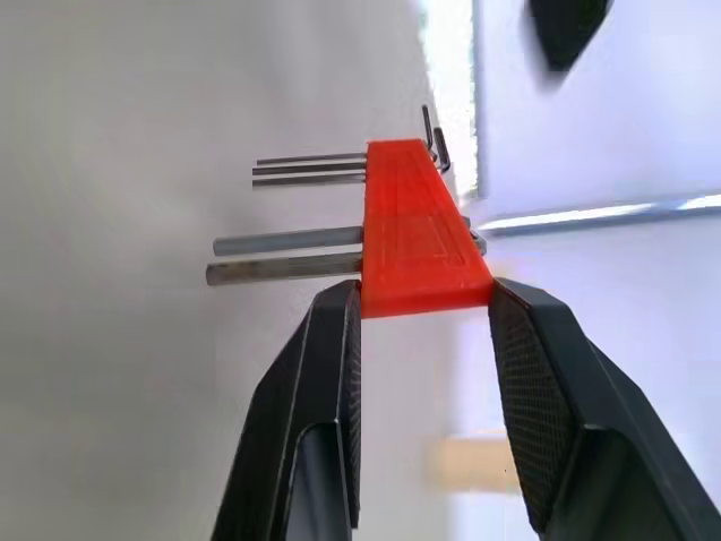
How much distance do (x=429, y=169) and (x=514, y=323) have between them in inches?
2.59

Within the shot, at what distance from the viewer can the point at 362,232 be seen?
12.1cm

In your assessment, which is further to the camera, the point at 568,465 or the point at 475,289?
the point at 475,289

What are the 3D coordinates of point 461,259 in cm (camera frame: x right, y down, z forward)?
(2.2, -0.2, 10.0)

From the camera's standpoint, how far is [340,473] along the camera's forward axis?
0.209 feet

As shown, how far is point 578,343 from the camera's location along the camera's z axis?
0.224 feet

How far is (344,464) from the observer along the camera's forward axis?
0.210 feet

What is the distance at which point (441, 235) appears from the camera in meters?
0.107

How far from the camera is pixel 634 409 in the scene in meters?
0.061

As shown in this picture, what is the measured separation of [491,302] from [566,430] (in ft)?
0.117

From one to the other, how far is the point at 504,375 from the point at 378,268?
0.034 m

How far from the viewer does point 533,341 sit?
72 mm

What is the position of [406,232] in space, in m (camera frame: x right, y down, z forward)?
(0.011, -0.009, 0.108)

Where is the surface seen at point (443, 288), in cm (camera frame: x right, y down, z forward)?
(1.7, 0.4, 9.3)

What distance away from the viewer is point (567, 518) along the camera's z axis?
63 millimetres

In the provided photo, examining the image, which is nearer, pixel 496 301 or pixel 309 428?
pixel 309 428

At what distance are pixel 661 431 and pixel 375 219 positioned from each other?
0.242 ft

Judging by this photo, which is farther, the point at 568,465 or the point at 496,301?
the point at 496,301

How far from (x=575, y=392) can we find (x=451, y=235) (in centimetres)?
5.2

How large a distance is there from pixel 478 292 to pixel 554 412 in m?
0.033

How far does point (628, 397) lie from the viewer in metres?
0.062
